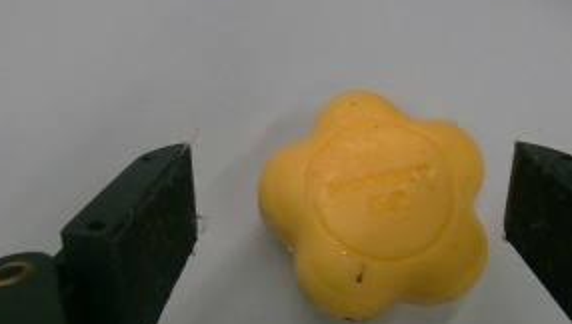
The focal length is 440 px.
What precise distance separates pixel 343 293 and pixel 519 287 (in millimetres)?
68

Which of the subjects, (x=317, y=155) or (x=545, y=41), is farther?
(x=545, y=41)

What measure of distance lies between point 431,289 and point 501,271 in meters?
0.044

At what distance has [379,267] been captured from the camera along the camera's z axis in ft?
0.340

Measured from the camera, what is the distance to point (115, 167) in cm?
15.4

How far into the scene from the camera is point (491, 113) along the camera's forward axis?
0.157 m

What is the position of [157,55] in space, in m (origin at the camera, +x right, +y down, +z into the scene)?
(-0.050, -0.042, 0.171)

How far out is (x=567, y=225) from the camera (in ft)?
0.253

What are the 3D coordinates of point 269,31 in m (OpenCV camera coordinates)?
(-0.007, -0.053, 0.174)

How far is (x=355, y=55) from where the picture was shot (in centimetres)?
16.8

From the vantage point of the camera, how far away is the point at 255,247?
14.2cm

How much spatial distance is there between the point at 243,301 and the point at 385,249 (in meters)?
0.053

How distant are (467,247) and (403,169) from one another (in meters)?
0.025

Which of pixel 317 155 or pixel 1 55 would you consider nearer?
pixel 317 155

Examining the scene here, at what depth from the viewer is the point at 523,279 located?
0.444ft

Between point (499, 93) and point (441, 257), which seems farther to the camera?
point (499, 93)

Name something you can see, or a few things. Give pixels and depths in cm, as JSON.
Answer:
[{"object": "yellow flower-shaped soap bar", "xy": [373, 205], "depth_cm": 10.9}]

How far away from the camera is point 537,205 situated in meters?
0.085
